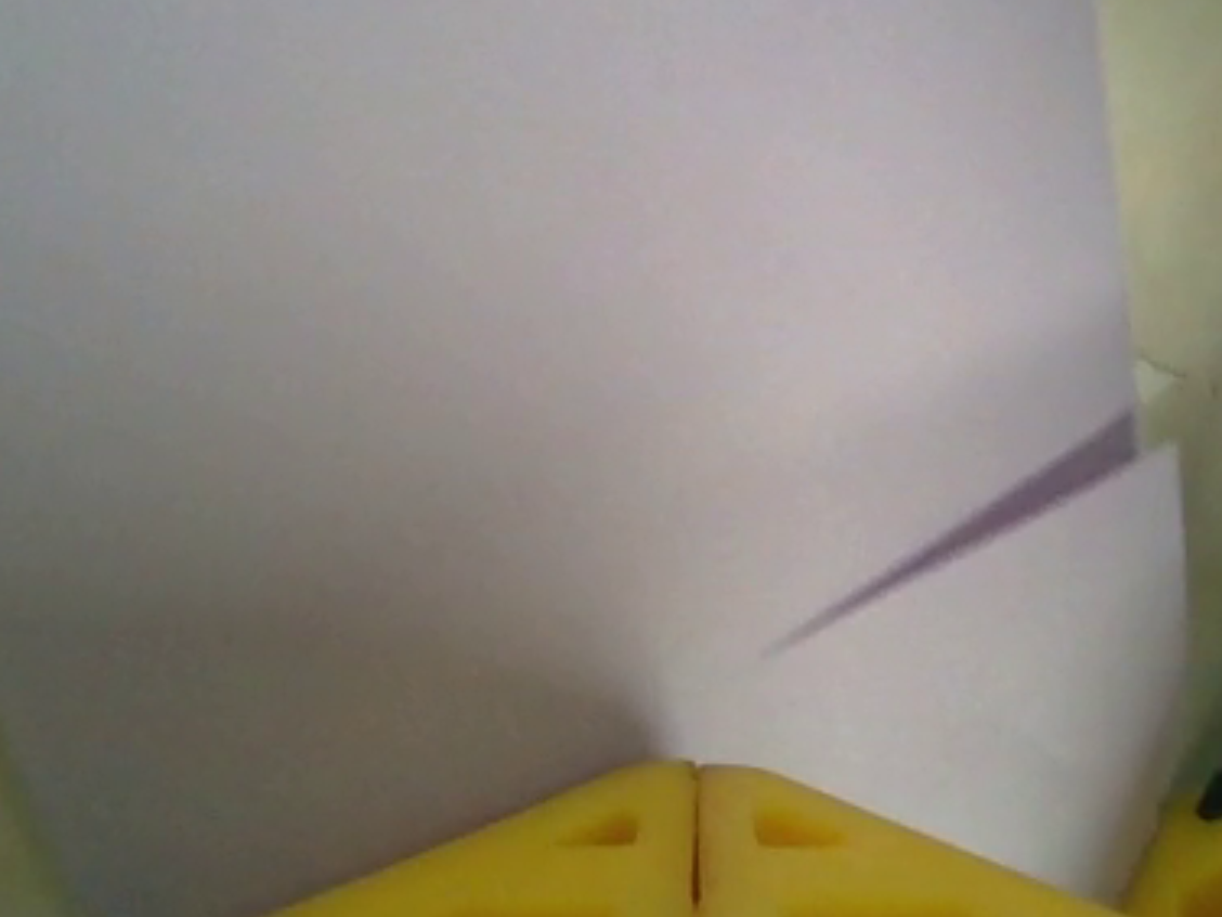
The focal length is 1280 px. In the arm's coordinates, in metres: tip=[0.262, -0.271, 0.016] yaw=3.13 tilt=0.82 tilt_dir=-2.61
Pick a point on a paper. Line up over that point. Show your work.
Paper: pixel (420, 92)
Going straight down, the gripper lands at: (662, 813)
Error right in the image ≈ -0.021 m
Error up in the image ≈ 0.052 m
Image right, in the arm's axes = (cos(yaw), sin(yaw)) = (cos(3.13), sin(3.13)) = (-1.000, 0.012)
Image up, in the arm's axes = (-sin(yaw), cos(yaw)) = (-0.012, -1.000)
Move = error right * image right + error up * image up = -0.021 * (-1.000, 0.012) + 0.052 * (-0.012, -1.000) = (0.020, -0.052) m
New position = tip + move = (0.262, -0.271) + (0.020, -0.052) = (0.282, -0.323) m
Length of the move = sqrt(0.020^2 + (-0.052)^2) = 0.056 m
Lined up before the move (within 0.02 m)? 0.056 >= 0.02, so no
